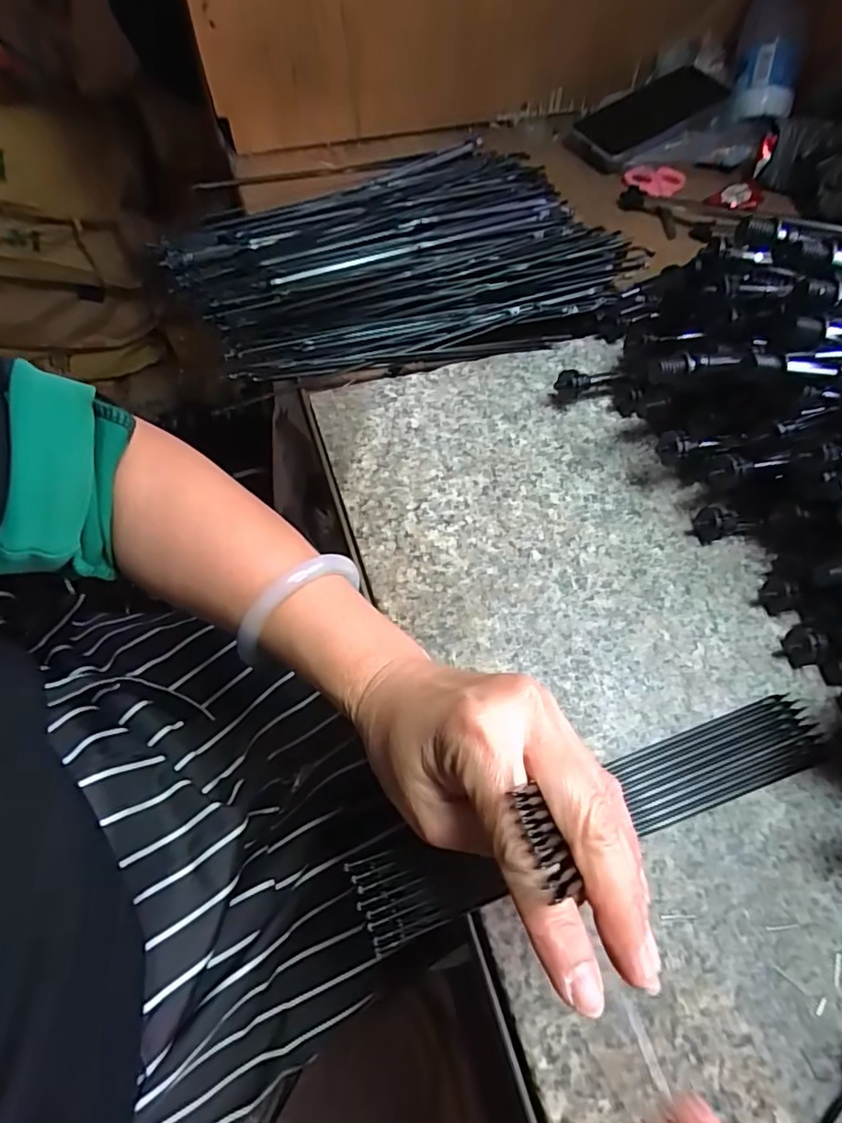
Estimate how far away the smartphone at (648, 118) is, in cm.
58.1
